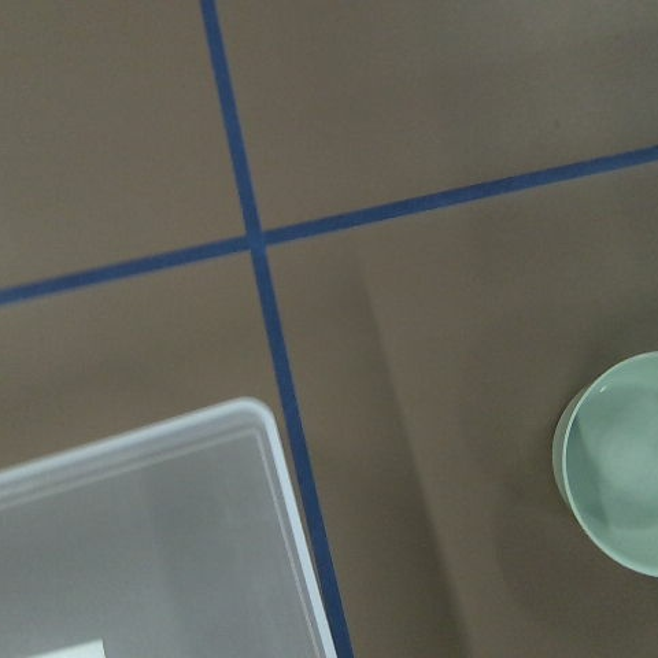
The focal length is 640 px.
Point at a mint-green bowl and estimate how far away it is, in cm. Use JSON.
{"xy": [649, 444], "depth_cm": 38.7}
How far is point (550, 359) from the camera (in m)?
0.395
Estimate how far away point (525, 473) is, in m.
0.387
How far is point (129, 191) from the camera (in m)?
0.403
